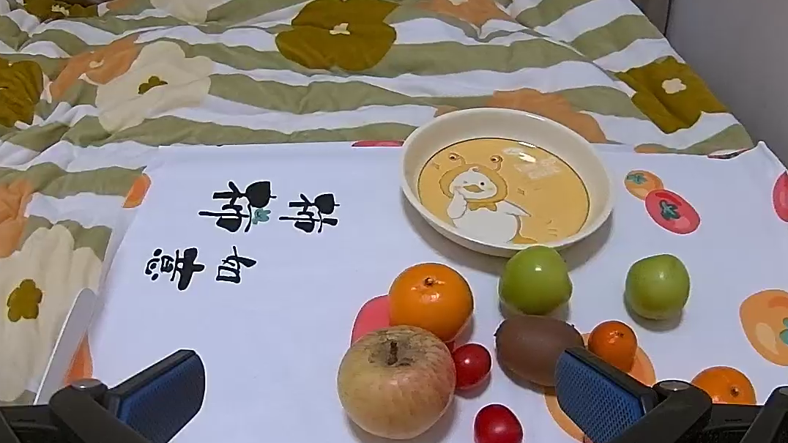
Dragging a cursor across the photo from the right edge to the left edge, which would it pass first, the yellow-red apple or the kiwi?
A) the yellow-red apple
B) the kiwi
B
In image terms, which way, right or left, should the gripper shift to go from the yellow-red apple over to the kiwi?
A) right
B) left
A
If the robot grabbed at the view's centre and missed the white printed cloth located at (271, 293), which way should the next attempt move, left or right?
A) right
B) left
B
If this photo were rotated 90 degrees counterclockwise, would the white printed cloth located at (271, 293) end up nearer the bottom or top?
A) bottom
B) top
A
